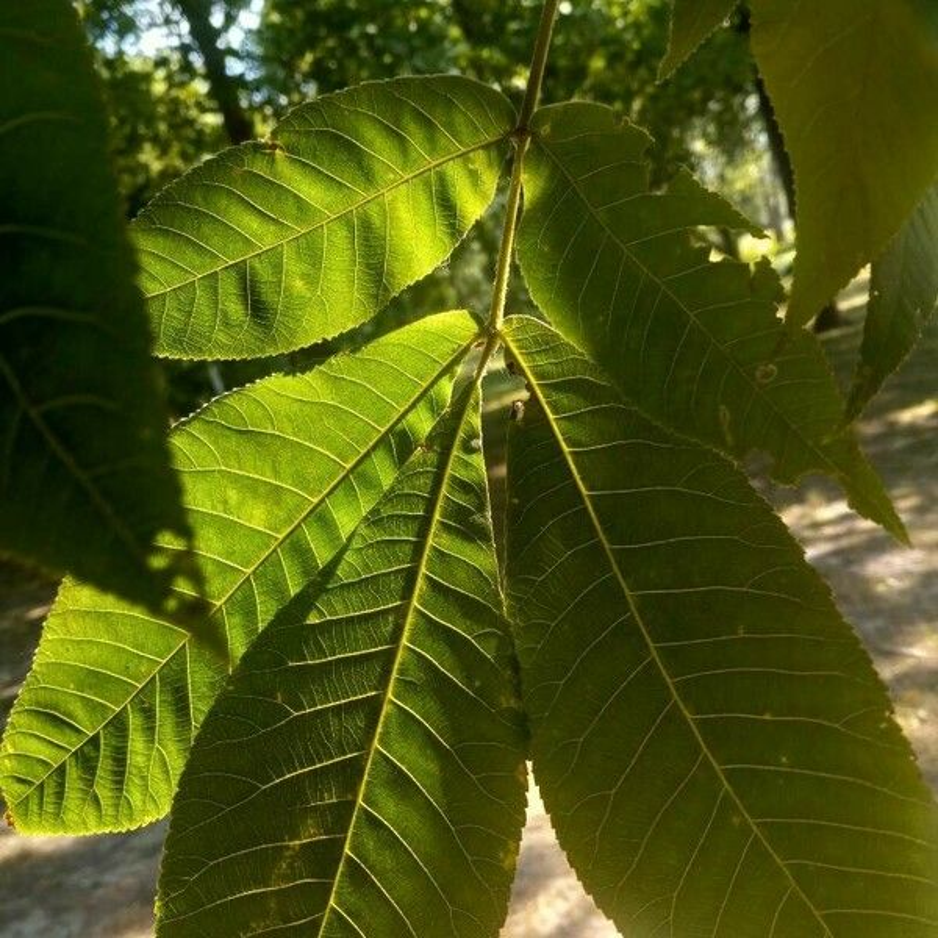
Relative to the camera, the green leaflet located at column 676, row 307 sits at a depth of 15.0 inches.
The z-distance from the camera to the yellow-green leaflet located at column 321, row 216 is 15.5 inches.
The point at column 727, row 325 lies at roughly 15.0 inches from the camera.
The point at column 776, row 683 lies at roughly 14.1 inches from the camera.
